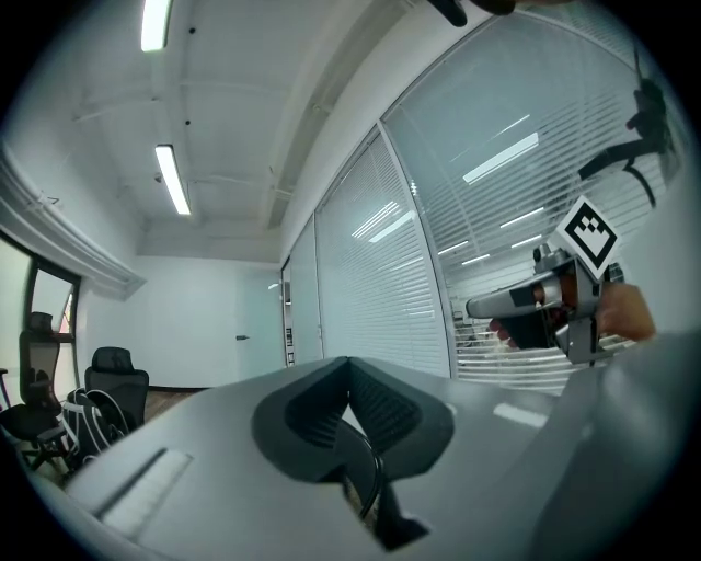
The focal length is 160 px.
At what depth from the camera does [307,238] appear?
169.9cm

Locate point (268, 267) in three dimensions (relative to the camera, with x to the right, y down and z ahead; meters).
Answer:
(-1.496, -0.204, 2.941)

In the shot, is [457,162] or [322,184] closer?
[457,162]

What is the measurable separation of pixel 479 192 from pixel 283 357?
3181 millimetres

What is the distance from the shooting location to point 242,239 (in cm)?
281.4

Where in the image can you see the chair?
(375,474)

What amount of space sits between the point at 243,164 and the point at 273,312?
2377 mm

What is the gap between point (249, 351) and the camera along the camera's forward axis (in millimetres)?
2361

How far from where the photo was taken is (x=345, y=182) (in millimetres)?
1084

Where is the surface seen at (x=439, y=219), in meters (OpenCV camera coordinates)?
(0.322, -0.207, 0.517)

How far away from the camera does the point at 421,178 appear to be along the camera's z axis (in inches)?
22.47

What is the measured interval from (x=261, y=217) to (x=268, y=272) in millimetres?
1070

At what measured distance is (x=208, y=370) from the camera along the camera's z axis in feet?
6.367

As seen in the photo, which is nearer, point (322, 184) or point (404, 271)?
point (404, 271)

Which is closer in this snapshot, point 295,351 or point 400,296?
point 400,296

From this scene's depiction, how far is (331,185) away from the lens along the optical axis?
1.229 m

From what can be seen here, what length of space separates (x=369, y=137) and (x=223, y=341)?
315.8 centimetres

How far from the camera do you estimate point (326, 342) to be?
48.45 inches
